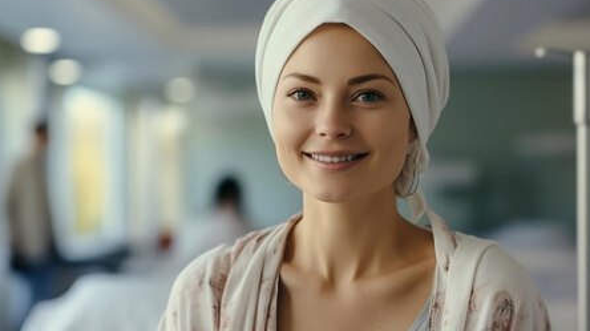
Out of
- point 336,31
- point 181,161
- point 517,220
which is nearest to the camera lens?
point 336,31

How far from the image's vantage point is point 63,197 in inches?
278

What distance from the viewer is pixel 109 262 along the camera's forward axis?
6513mm

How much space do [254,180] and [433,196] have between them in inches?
42.5

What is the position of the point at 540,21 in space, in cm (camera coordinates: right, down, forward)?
(114, -67, 418)

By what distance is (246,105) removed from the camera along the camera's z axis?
17.8ft

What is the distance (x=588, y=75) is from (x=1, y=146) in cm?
491

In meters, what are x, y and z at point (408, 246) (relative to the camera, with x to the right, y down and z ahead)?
(0.16, 0.12, 1.27)

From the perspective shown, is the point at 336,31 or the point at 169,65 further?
the point at 169,65

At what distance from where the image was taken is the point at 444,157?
5.00m

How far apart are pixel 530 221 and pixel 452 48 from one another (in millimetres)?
1041

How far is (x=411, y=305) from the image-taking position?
3.95 feet

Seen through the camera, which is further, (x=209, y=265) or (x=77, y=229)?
(x=77, y=229)

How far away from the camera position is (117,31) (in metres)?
5.22

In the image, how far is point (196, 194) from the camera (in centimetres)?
560

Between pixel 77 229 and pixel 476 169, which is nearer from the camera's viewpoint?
pixel 476 169

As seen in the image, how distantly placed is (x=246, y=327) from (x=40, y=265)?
437 centimetres

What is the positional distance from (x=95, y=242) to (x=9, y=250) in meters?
2.72

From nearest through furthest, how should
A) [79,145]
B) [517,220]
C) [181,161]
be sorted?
1. [517,220]
2. [181,161]
3. [79,145]

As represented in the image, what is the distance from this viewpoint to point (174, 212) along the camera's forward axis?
7.26 meters

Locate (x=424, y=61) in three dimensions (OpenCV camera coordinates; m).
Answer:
(0.17, -0.13, 1.16)

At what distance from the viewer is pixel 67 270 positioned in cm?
588

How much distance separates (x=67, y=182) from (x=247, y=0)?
3.03 meters
